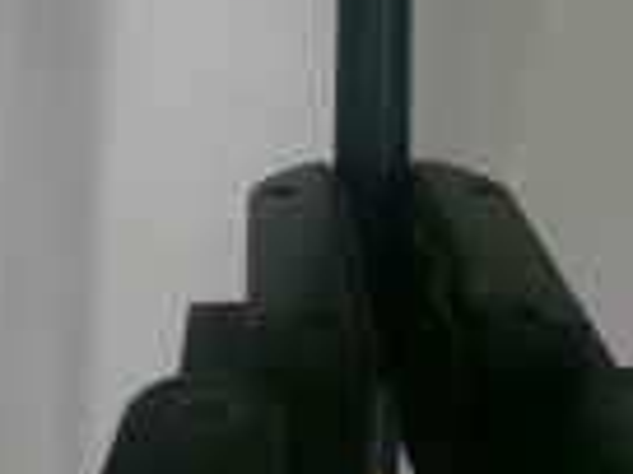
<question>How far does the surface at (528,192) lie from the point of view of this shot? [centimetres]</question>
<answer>19.8</answer>
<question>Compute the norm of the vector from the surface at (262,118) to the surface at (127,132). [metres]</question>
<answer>0.025</answer>
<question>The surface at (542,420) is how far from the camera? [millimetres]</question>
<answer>73</answer>
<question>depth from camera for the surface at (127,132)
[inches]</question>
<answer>7.4</answer>
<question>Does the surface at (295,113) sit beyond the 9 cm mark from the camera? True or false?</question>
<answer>True.</answer>
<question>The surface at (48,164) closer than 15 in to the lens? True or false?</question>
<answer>True.</answer>
